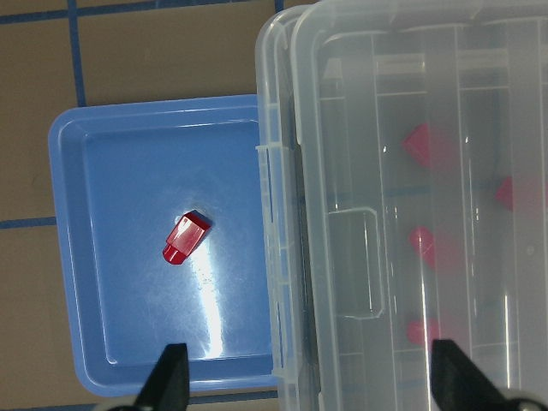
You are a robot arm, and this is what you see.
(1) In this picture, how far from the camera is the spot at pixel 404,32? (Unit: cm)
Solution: 32.0
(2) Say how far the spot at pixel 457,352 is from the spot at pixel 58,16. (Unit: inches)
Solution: 20.5
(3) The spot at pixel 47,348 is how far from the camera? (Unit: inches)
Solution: 19.2
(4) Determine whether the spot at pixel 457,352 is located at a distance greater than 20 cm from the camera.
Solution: No
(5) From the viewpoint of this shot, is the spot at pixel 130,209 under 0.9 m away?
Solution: Yes
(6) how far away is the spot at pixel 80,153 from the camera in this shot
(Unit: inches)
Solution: 18.2
